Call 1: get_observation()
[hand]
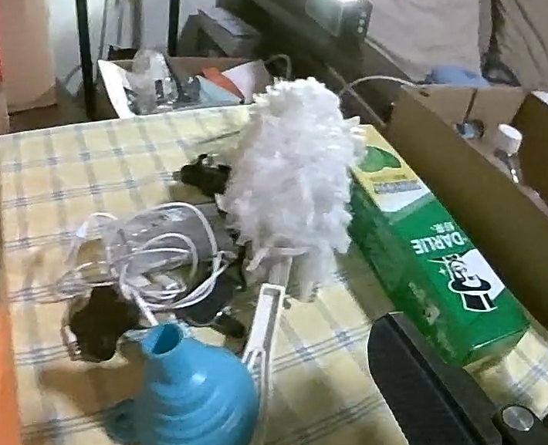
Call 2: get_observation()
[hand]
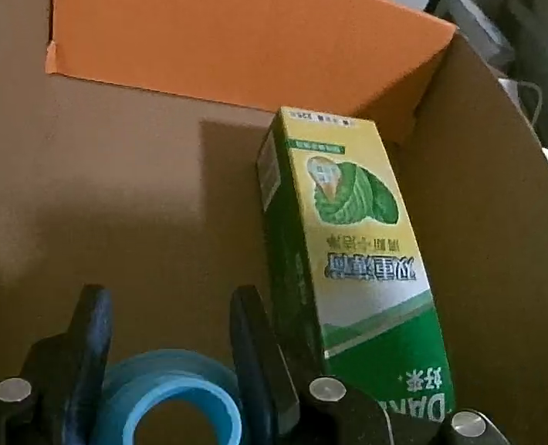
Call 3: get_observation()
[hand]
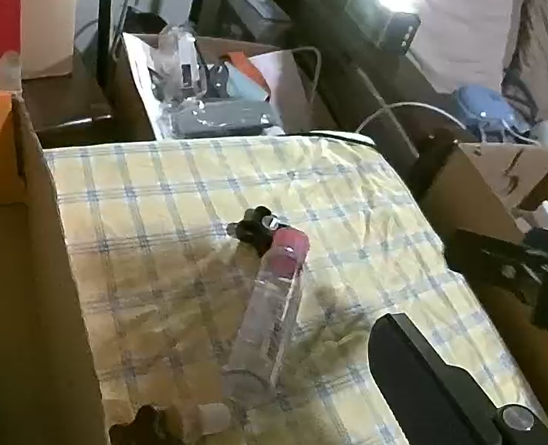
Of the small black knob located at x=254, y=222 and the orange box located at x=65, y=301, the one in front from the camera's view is the orange box.
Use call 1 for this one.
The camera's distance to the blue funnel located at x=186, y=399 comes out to 0.19 m.
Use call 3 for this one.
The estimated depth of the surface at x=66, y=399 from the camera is 0.21 m.
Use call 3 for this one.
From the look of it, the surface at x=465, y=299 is 0.40 m from the camera.
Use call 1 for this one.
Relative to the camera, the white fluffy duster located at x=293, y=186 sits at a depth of 0.27 m.
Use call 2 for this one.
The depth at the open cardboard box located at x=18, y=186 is 0.20 m.
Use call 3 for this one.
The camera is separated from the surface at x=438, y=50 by 0.99 m.
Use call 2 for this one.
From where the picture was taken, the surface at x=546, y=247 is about 0.19 m away.
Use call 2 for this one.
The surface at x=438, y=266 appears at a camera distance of 0.26 m.
